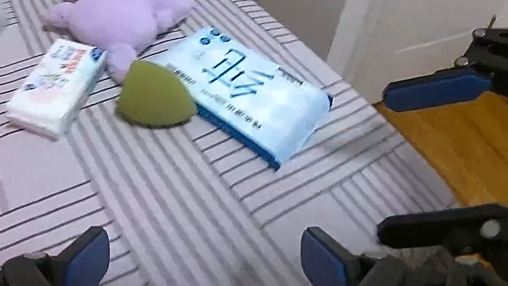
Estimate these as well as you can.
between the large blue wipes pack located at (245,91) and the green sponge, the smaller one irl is the green sponge.
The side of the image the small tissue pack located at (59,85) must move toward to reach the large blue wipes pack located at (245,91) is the right.
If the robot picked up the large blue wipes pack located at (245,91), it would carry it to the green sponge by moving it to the left in the frame.
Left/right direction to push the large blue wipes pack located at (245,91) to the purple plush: left.
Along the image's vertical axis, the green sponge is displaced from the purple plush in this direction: down.
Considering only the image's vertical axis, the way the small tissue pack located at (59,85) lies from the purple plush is down.
